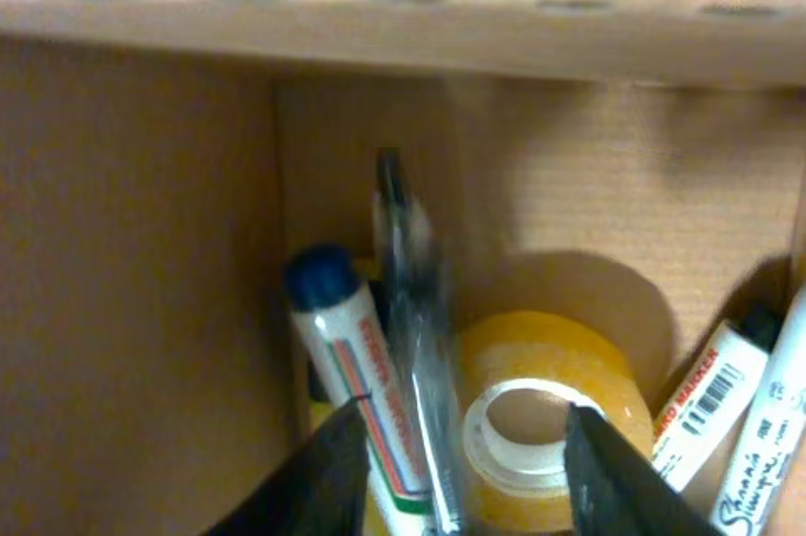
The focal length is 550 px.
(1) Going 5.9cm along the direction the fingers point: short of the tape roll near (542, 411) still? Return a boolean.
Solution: false
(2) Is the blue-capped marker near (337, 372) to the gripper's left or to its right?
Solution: left
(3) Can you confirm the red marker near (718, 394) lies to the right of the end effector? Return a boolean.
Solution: true
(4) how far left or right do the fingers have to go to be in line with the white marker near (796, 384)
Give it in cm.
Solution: 7.3 to the right
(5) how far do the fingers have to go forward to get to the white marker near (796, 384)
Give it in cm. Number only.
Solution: 2.5
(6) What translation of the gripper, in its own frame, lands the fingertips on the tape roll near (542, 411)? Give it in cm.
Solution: 2.0 to the right, 3.7 down, 4.6 forward
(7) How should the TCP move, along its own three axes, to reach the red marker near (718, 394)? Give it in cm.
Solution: 6.1 to the right, 2.1 down, 3.3 forward
